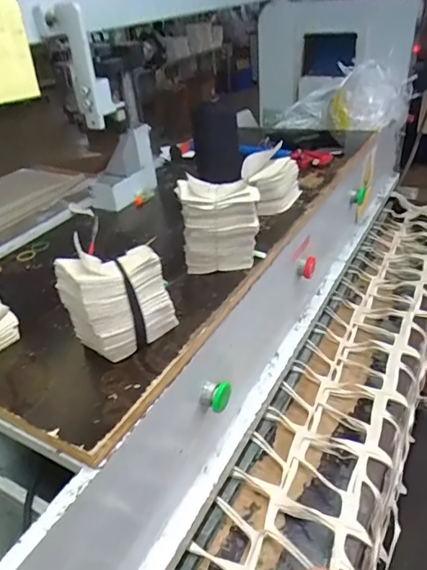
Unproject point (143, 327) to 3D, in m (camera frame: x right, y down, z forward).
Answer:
(-0.074, 0.045, 0.487)

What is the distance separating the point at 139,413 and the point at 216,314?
161mm

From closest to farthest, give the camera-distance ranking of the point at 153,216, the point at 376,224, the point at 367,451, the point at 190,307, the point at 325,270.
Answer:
the point at 190,307 → the point at 367,451 → the point at 153,216 → the point at 325,270 → the point at 376,224

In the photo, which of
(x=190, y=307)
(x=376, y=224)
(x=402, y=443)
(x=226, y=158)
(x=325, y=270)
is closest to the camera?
(x=190, y=307)

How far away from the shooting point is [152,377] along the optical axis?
463 mm

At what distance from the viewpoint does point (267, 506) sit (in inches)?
24.57

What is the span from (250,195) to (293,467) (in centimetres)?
38.7

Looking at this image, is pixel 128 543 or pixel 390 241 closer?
pixel 128 543

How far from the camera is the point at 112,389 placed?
1.494 feet

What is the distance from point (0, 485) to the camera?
1.582 feet

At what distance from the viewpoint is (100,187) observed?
853mm

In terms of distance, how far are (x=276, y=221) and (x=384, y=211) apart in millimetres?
674

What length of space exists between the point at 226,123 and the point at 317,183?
230mm

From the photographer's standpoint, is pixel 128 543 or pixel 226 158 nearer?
pixel 128 543

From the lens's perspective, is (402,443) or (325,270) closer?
(402,443)

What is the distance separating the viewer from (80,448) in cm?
40.1

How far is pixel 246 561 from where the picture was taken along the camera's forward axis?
1.785 ft

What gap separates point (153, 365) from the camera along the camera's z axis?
47.8cm

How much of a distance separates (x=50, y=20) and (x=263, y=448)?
0.749 metres

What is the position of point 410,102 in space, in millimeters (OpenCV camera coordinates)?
(597, -553, 1386)

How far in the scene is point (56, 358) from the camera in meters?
0.507

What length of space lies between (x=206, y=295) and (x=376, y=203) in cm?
89.4

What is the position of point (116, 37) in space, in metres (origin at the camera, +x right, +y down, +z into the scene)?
(-0.172, -0.438, 0.809)
